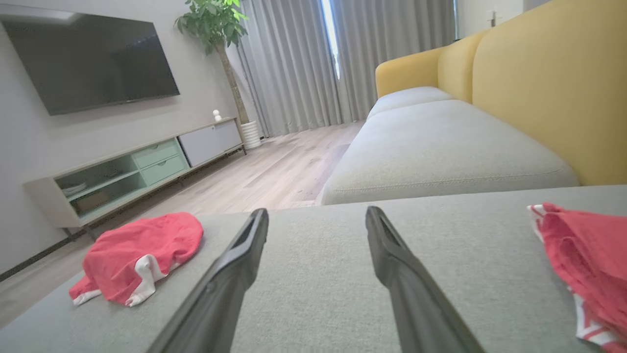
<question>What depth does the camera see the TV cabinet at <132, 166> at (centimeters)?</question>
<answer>About 189 centimeters from the camera.</answer>
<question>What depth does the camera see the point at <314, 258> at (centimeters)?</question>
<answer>About 30 centimeters from the camera.</answer>
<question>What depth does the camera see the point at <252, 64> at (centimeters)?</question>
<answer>About 365 centimeters from the camera.</answer>
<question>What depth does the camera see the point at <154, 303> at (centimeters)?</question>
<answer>About 30 centimeters from the camera.</answer>
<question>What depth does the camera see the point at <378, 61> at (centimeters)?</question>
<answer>About 316 centimeters from the camera.</answer>
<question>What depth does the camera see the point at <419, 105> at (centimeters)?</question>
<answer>About 133 centimeters from the camera.</answer>
